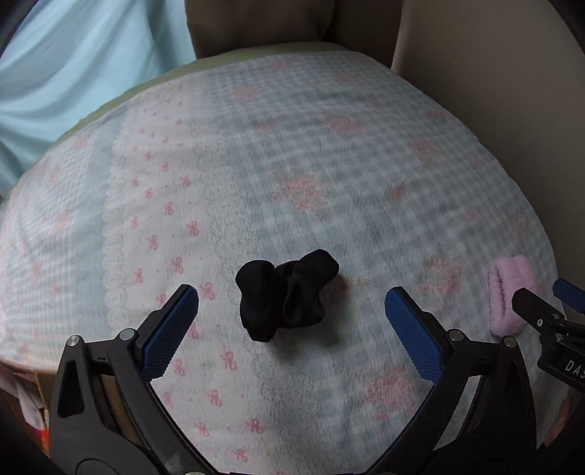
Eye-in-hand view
Input: The point at column 424, row 317 — depth? In cm, please.
Output: 7.9
Input: Order the point at column 350, row 89 and the point at column 285, row 388 by distance to the camera: which is closest?
Output: point at column 285, row 388
Input: Find the depth of the point at column 476, row 246. In cm, please.
Output: 18.0
Input: Depth to the point at column 408, row 209, please. In cm, please.
Output: 20.2
